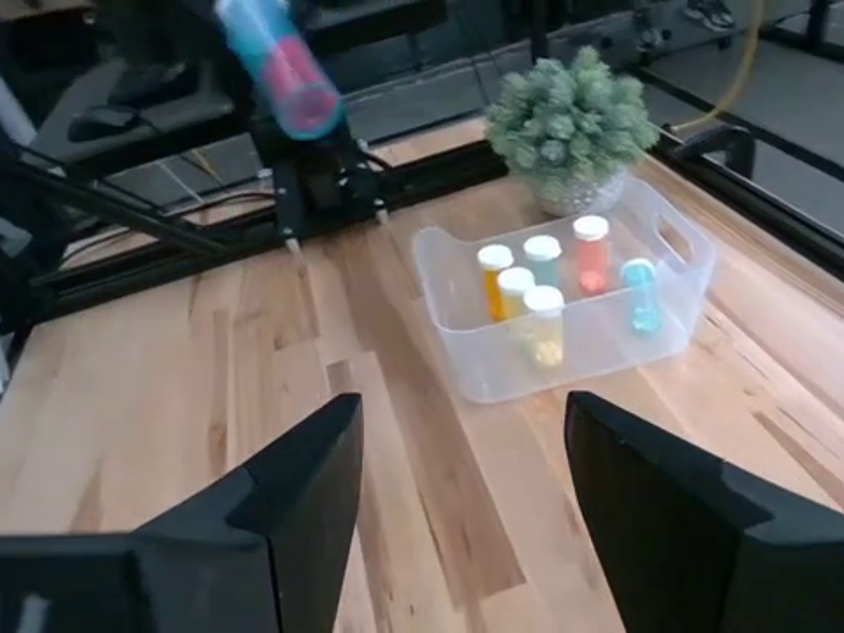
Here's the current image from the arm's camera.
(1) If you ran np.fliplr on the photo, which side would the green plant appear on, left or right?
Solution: Left
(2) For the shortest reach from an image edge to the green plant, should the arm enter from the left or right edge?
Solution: Right
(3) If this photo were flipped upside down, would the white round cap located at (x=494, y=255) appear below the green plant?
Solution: No
